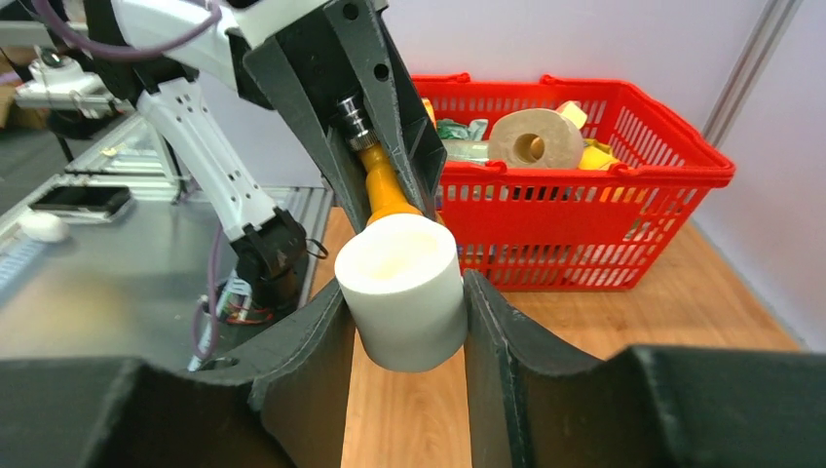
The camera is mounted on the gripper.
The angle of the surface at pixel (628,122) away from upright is 3°.
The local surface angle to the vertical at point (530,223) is 5°.
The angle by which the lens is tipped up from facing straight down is 51°.
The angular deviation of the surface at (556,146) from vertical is 25°.
